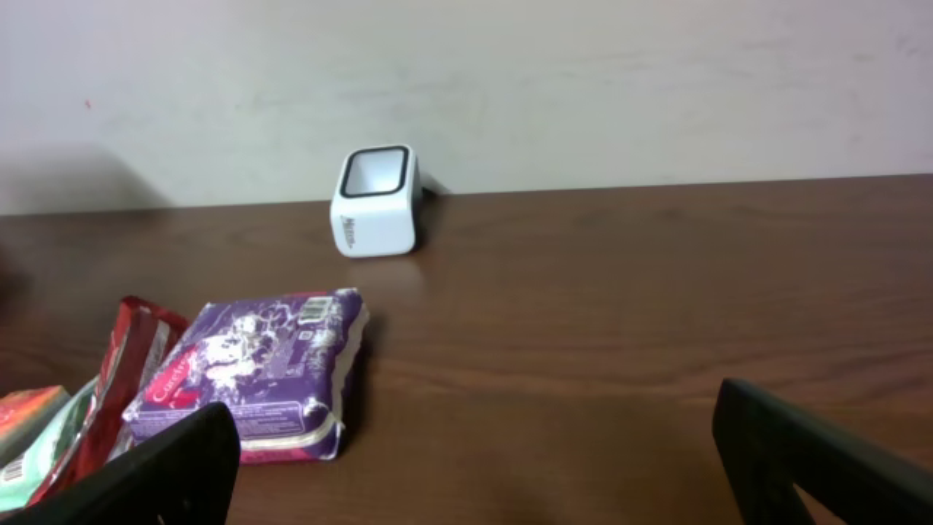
- the purple pack from gripper fingertips: 9.5 in
